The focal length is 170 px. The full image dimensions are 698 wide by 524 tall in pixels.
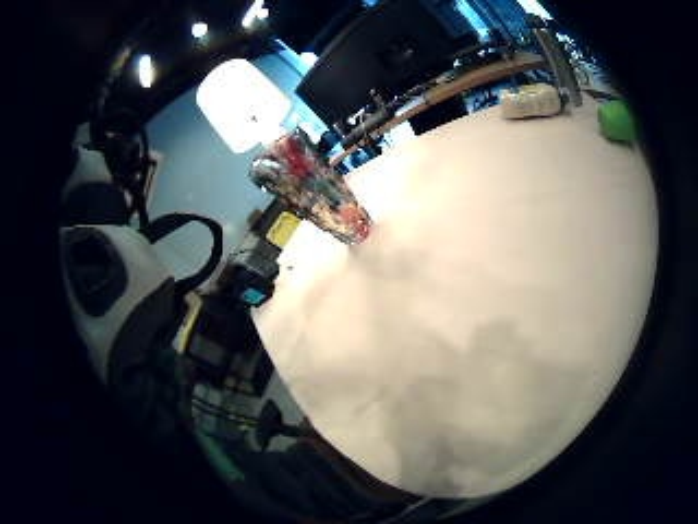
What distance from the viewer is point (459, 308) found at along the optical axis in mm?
111

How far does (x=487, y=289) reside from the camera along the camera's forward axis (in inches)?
4.06

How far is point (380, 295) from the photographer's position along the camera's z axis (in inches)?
6.94

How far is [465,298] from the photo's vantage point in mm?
112

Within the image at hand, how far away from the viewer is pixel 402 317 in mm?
141

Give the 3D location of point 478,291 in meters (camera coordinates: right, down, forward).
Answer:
(0.098, 0.041, 0.107)

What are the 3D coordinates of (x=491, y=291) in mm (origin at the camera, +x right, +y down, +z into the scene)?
(105, 40, 100)

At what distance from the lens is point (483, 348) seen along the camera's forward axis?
81mm

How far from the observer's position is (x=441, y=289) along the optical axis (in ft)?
0.43

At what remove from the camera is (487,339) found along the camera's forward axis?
0.08 metres

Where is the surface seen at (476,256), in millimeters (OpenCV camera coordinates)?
(108, 15, 125)

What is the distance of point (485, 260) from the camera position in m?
0.12
